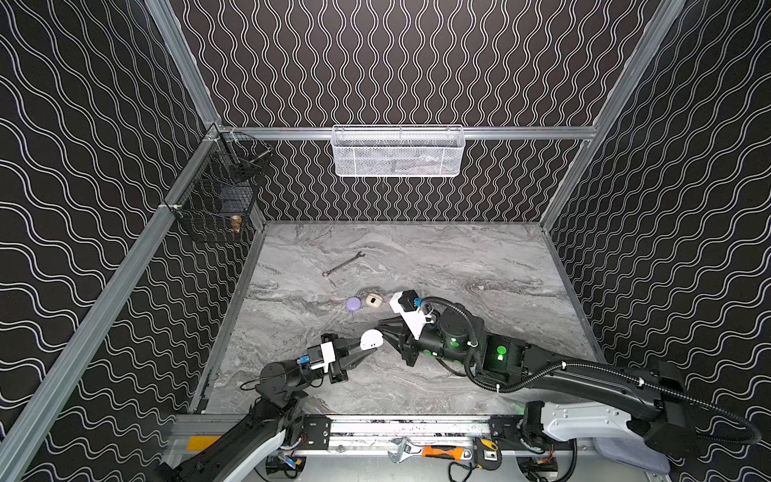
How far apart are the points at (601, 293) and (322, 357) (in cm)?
87.6
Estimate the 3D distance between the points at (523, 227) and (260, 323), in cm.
105.2
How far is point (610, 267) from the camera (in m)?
0.889
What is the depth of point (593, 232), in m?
0.965
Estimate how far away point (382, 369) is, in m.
0.863
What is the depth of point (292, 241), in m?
1.172
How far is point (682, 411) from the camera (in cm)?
40.4
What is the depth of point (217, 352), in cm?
94.2
